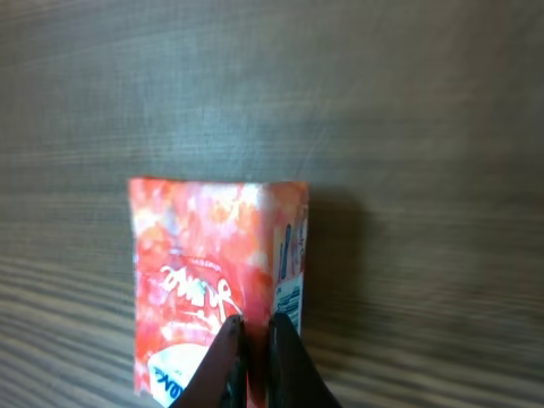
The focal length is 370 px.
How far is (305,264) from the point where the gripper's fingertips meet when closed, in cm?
3.4

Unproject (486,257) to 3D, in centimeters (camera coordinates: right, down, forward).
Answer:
(6.0, 1.5, 10.3)

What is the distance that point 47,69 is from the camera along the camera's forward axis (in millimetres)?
166

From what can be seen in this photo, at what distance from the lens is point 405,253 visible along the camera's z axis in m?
0.11

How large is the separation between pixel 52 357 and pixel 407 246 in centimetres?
16.7

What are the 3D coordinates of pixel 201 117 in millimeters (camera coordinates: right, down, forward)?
(-26, -32, 136)

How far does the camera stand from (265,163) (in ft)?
0.42

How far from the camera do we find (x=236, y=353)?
0.242ft

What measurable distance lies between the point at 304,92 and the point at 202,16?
0.05 meters

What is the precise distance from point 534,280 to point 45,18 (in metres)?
0.22

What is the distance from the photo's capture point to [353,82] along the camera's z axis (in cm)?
11.6

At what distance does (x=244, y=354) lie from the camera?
82mm

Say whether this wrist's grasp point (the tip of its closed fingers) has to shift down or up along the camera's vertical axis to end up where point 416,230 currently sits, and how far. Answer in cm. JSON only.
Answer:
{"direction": "up", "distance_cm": 2.6}

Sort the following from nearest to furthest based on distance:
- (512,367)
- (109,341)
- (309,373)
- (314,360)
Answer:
(309,373) → (512,367) → (314,360) → (109,341)

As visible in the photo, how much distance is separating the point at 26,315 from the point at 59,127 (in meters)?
0.09

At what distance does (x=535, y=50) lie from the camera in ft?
0.32

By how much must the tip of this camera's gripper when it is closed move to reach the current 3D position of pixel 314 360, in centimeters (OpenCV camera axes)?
(1.8, 1.8, 2.7)

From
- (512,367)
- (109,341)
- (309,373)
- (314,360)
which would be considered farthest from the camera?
(109,341)

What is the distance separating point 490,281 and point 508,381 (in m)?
0.03

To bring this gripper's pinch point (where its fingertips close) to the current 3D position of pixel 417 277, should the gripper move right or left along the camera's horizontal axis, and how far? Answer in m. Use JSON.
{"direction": "right", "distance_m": 0.047}

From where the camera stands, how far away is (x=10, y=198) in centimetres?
17.7

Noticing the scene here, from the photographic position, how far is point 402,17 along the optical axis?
0.360 ft

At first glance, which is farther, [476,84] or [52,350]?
[52,350]

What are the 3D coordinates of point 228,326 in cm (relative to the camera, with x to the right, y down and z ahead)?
(-1.0, 2.8, 8.4)

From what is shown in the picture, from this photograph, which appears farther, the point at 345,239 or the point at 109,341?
the point at 109,341

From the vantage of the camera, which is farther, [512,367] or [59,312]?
[59,312]

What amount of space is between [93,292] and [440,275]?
0.14 metres
